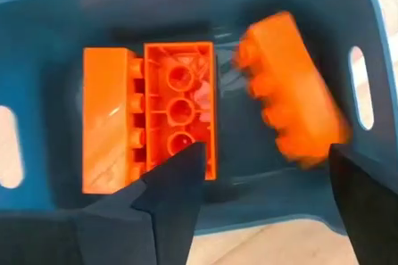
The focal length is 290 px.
The lateral offset of the blue bin located at (373,25) from the gripper fingertips is 4 centimeters to the right.
From the hand camera's perspective, the blue bin located at (373,25) is offset from the gripper centerline by 5 centimeters up.
For the fingertips to be even with the blue bin located at (373,25), the arm must advance 2 centimeters.
